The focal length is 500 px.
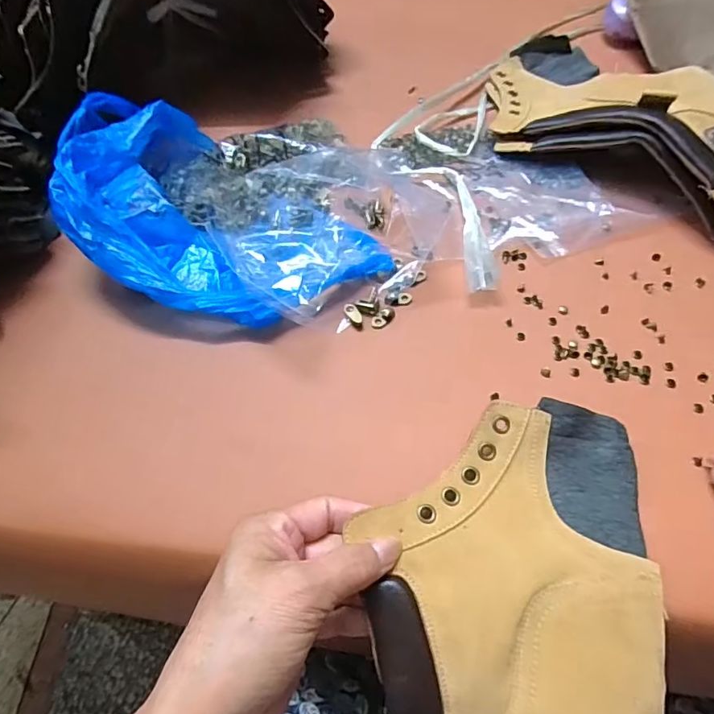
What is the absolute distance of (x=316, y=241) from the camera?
37.5 cm

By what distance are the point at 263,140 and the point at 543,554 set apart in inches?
14.21

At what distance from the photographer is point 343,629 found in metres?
0.244

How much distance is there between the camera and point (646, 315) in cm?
33.2

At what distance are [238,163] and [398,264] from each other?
0.170m

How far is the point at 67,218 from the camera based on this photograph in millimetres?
327

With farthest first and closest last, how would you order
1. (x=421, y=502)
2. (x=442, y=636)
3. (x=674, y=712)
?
(x=674, y=712), (x=421, y=502), (x=442, y=636)

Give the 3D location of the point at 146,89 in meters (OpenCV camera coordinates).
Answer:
(-0.232, -0.293, 0.549)

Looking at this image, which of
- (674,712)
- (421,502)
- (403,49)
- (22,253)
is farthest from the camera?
(403,49)

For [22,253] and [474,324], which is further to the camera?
[22,253]

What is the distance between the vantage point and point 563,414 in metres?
0.272

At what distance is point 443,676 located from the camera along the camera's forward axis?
221 mm

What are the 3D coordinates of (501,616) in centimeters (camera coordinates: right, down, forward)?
(6.5, 11.7, 22.5)

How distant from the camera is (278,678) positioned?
0.189 meters

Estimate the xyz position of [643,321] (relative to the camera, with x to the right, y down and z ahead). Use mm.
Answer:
(186, -23, 329)

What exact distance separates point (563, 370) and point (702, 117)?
233mm

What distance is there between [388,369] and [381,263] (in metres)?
0.080

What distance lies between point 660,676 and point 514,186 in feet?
1.085

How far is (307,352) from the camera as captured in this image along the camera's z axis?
13.35 inches

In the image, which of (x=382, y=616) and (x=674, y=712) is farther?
(x=674, y=712)

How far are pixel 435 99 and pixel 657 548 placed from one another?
40.4cm

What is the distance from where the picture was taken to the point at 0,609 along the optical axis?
101.1cm

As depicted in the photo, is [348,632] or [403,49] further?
[403,49]
